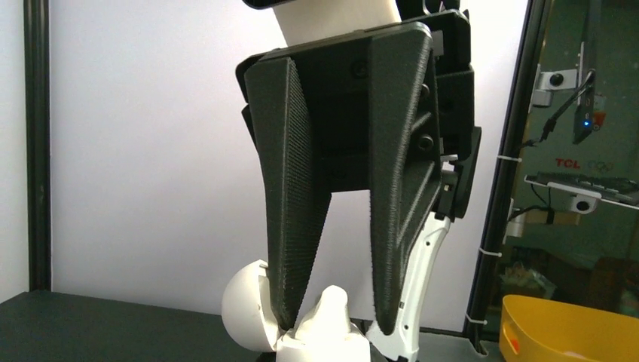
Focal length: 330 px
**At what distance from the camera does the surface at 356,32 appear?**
About 13 centimetres

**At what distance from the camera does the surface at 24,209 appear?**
About 73 centimetres

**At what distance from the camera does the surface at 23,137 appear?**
About 71 centimetres

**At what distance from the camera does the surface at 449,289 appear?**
About 75 centimetres

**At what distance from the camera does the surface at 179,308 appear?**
About 78 centimetres

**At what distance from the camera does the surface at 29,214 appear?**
About 74 centimetres

